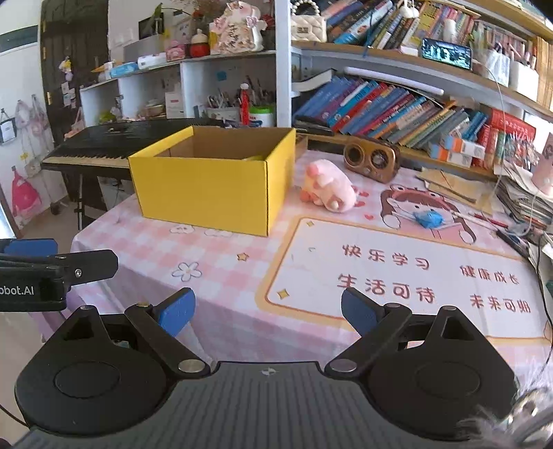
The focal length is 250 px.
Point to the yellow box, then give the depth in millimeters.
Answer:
(207, 188), 366 millimeters

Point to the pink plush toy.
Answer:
[327, 192]

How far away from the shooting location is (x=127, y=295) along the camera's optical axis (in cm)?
36.6

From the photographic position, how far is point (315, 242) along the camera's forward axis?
38.1 cm

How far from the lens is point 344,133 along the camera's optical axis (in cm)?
76.5

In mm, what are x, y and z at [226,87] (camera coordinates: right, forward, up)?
(-180, 1017, 632)

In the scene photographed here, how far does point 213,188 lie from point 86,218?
122.7cm

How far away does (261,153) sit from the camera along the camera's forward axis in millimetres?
535

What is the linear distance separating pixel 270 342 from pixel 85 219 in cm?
135.9

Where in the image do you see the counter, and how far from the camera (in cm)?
(242,287), 30.9 cm

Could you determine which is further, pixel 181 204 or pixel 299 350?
pixel 181 204

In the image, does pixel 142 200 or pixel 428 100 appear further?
pixel 428 100

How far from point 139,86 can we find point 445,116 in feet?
4.340

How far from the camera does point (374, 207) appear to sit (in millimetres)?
468

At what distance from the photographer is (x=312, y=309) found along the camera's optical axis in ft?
0.916

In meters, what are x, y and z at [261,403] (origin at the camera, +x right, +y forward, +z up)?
(-0.001, 0.044, -0.036)

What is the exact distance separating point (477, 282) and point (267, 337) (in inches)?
12.70

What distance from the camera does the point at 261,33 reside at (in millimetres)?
635

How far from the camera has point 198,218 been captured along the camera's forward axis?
40.4 centimetres

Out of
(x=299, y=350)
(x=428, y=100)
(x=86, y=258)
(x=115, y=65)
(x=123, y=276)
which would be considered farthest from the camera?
(x=115, y=65)
